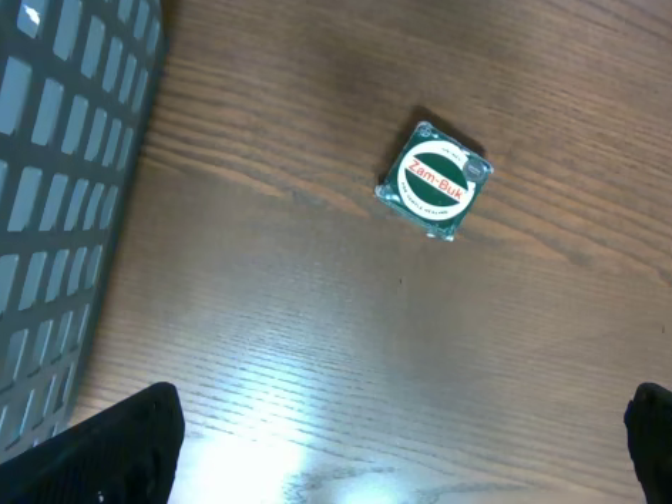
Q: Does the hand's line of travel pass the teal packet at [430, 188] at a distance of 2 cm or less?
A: No
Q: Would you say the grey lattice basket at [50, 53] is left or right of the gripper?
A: Left
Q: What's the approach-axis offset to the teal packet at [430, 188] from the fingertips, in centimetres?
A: 23.8 cm
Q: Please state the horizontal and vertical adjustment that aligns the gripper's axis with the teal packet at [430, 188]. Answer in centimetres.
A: Right: 2.1 cm, down: 3.3 cm
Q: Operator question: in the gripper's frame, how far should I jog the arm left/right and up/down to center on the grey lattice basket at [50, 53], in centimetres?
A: Left: 13.4 cm, up: 6.2 cm
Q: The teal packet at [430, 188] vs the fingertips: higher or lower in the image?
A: Higher
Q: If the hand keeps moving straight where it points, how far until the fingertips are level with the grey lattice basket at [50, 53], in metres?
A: 0.120 m
